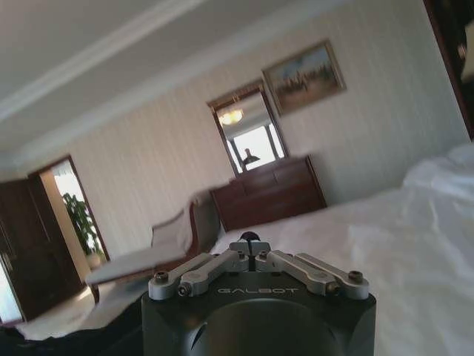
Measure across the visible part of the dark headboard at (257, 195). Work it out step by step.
True size ≈ 111.2 cm
Endpoints: (216, 206), (316, 180)
Apparent size = √((316 - 216)² + (206 - 180)²) = 103 px
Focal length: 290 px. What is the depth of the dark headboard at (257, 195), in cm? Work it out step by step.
Depth = focal length · true size / apparent size = 290 · 111.2 / 103 = 313.1 cm
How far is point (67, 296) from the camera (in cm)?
437.1
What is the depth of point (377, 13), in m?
3.011
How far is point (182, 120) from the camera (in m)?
3.738
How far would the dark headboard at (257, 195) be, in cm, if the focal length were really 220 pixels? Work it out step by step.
Depth = focal length · true size / apparent size = 220 · 111.2 / 103 = 237.5 cm
